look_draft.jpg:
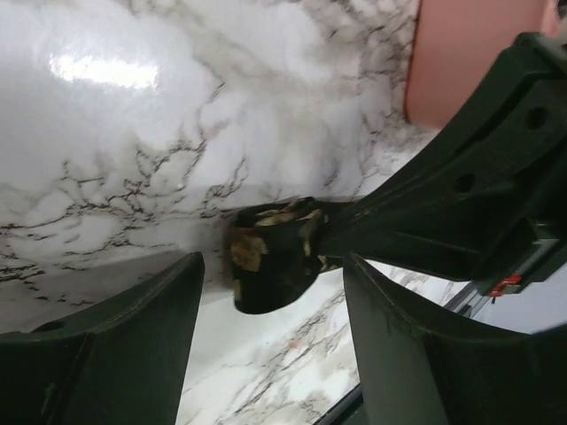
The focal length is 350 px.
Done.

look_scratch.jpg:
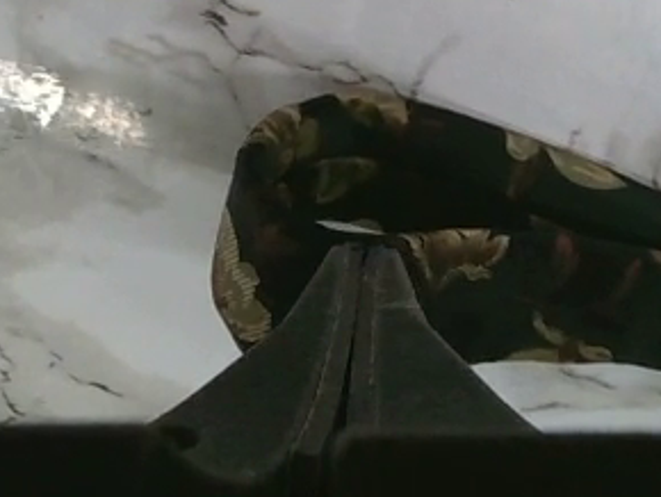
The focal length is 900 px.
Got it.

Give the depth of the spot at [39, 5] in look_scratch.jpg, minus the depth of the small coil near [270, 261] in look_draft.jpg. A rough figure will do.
4 cm
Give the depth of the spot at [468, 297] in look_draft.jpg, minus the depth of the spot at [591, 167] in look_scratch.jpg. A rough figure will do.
39 cm
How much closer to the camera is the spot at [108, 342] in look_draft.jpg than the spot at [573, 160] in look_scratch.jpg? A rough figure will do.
14 cm
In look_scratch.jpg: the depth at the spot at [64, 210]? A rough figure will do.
21 cm
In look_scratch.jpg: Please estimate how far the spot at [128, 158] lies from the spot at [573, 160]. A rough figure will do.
11 cm
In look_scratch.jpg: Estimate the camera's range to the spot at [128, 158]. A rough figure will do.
21 cm
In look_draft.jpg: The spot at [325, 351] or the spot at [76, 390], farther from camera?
the spot at [325, 351]
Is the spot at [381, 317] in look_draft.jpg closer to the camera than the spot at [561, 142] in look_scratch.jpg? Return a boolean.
true
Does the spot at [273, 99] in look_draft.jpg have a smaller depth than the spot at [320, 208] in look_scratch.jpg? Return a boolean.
true
